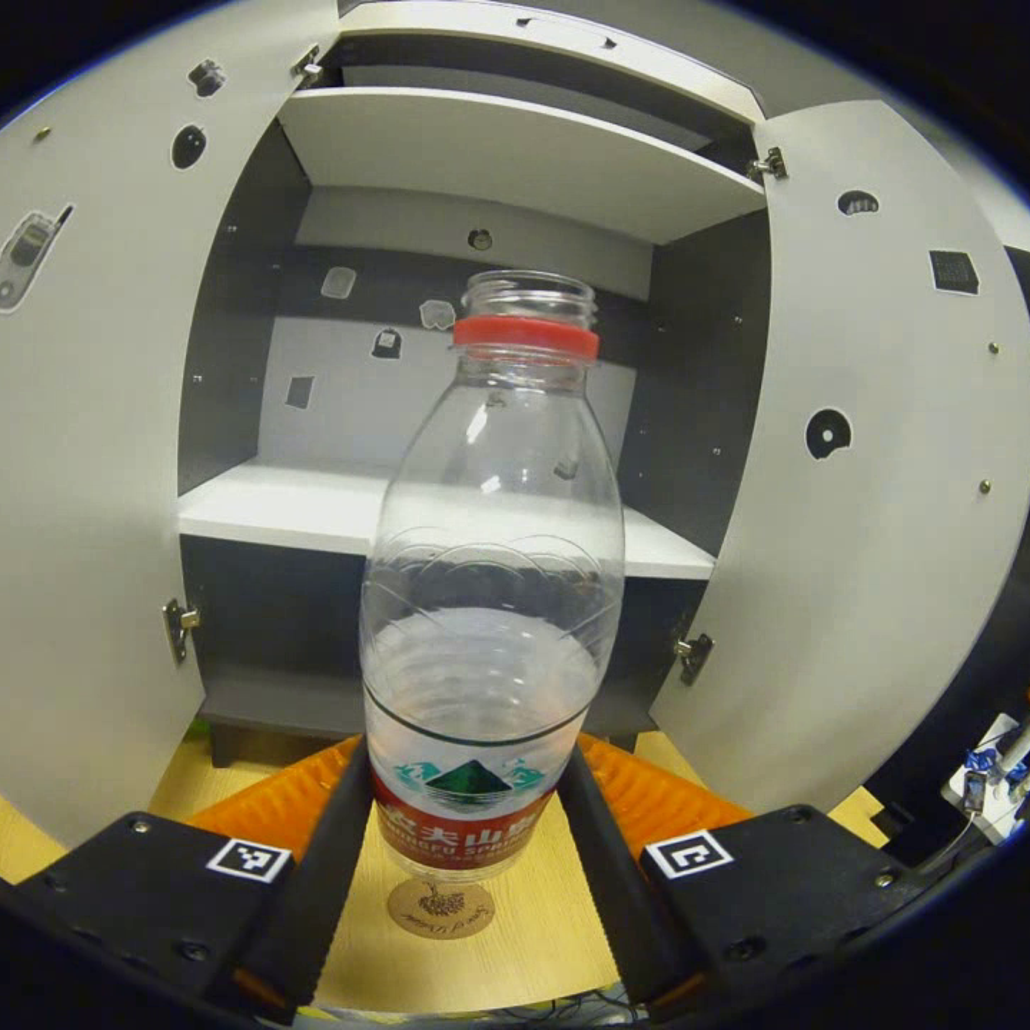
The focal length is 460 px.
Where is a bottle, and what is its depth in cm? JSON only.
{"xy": [489, 602], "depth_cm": 8.6}
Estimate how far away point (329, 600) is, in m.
0.53
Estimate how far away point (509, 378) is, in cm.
9.0
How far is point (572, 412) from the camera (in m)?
0.09
